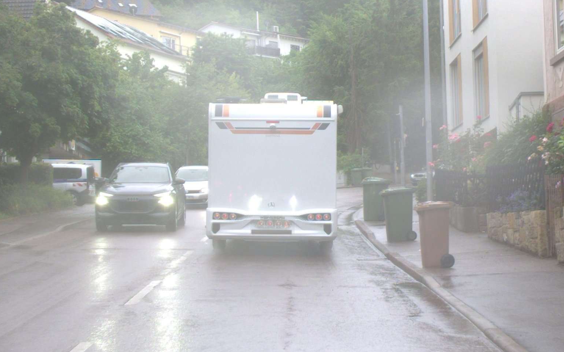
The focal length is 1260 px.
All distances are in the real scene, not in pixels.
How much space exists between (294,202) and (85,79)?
14.9 m

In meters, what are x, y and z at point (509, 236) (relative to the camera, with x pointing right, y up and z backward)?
(3.95, -1.06, -21.87)

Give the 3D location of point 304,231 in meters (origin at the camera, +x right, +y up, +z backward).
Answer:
(0.37, -0.92, -20.95)

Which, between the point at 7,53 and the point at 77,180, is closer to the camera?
the point at 7,53

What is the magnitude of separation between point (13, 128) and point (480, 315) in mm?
23233

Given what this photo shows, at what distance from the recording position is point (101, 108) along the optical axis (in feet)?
117

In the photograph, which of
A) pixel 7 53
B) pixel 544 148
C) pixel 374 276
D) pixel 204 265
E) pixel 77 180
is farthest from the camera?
pixel 77 180

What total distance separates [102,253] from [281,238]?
340 centimetres

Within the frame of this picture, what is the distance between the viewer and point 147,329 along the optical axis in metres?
11.8

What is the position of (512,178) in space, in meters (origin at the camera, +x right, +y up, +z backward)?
(3.94, -0.04, -21.51)

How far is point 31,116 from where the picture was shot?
1317 inches

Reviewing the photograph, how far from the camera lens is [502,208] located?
2264 centimetres

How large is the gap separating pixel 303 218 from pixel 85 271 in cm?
400

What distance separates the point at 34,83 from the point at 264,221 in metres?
15.0

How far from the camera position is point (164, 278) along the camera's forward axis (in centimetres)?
1735

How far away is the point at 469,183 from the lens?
2673cm

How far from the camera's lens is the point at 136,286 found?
53.4ft

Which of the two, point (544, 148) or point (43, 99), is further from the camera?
point (43, 99)

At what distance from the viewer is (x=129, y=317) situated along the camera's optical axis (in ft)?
42.4

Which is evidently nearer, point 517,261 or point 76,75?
point 517,261

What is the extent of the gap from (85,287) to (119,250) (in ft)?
22.4

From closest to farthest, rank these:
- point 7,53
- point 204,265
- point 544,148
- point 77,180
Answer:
point 204,265 < point 544,148 < point 7,53 < point 77,180

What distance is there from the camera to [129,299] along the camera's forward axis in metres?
14.7
